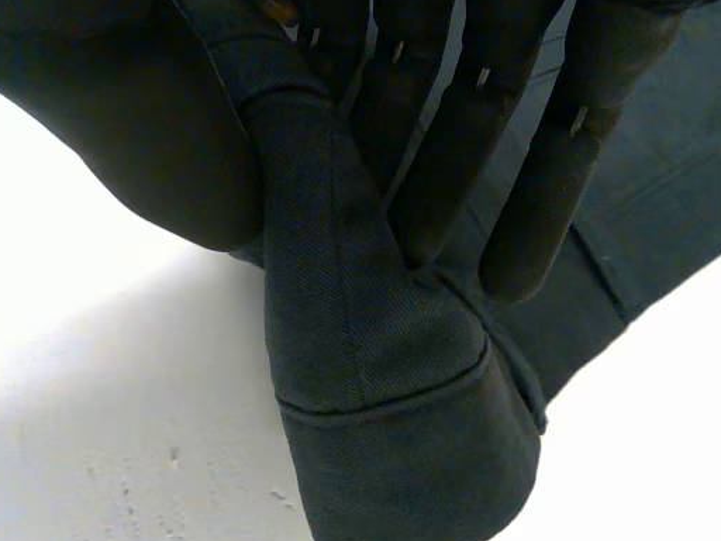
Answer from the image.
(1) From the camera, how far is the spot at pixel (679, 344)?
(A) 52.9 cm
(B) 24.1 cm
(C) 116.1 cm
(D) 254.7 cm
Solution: (B) 24.1 cm
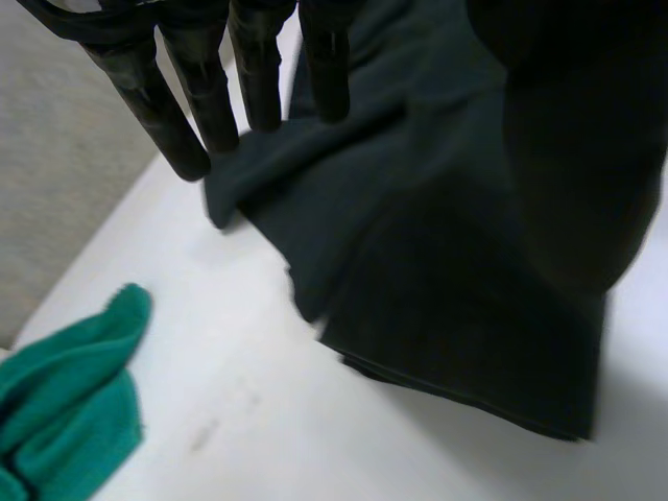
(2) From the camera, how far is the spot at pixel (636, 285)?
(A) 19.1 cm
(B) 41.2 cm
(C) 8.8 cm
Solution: (A) 19.1 cm
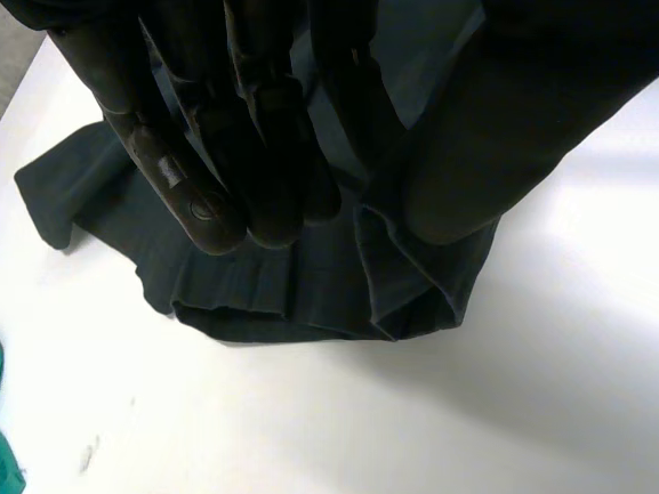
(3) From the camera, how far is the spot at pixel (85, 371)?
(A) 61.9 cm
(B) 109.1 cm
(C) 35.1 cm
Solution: (C) 35.1 cm
